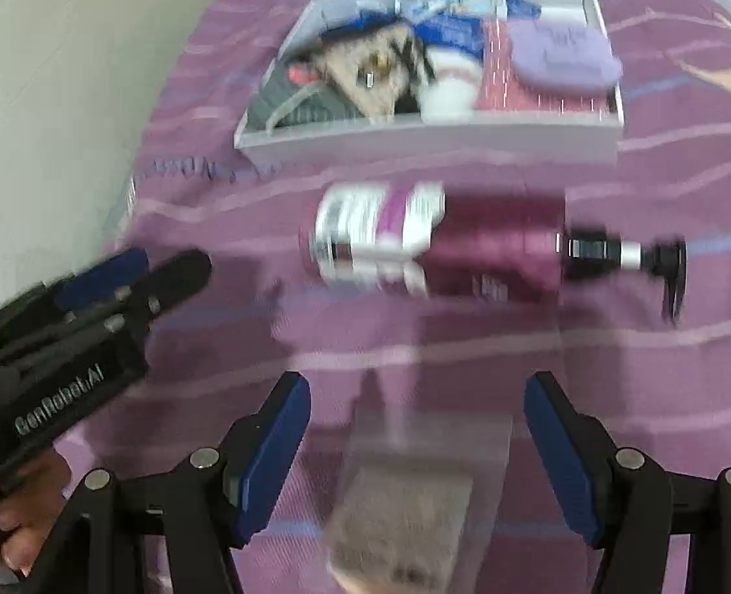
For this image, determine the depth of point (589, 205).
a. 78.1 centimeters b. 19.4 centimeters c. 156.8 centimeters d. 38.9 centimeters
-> b
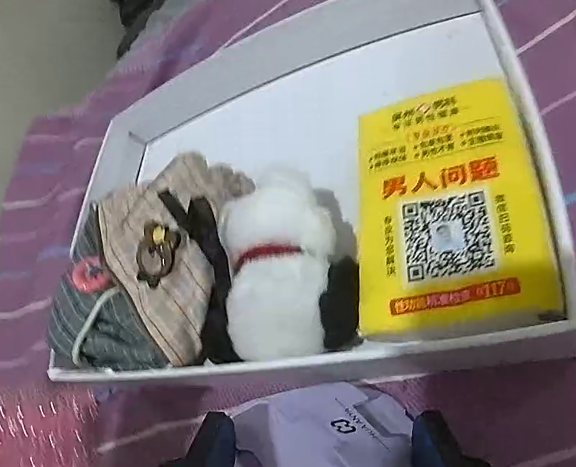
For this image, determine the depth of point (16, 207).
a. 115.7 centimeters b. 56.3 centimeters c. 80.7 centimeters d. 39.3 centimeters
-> d
